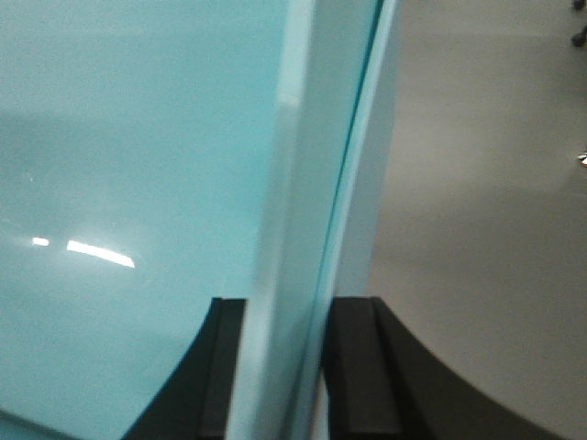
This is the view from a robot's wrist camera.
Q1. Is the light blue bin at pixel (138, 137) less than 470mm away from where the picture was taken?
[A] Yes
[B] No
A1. [A] Yes

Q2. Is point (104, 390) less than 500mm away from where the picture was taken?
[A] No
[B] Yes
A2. [B] Yes

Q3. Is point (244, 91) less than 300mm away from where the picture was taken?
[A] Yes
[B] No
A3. [A] Yes

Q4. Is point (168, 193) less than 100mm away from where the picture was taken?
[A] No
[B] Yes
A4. [A] No

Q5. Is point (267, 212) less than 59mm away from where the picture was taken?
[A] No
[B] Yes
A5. [A] No

